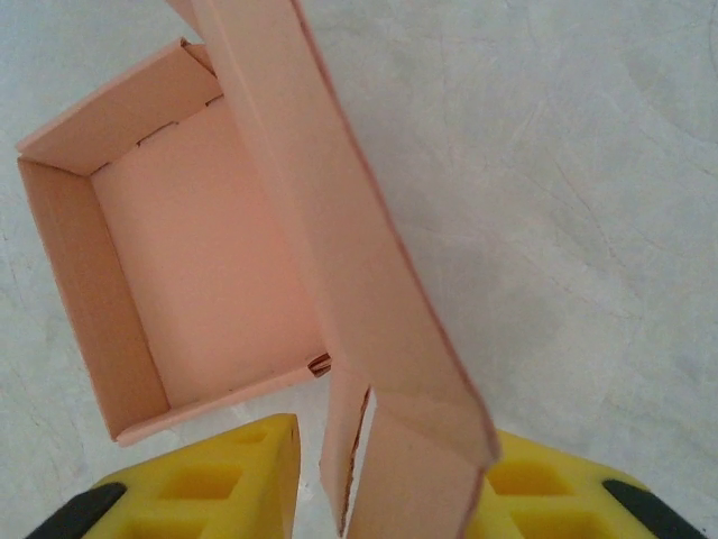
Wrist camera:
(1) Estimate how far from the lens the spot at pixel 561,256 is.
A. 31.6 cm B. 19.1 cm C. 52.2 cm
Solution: B
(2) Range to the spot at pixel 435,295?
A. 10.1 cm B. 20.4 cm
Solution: B
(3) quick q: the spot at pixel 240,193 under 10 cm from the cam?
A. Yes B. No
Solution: B
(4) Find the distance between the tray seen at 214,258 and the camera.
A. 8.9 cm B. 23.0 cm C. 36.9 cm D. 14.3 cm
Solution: B
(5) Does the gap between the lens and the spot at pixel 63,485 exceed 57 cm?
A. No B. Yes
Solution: A
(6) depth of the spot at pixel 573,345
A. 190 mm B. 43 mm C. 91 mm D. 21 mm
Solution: A
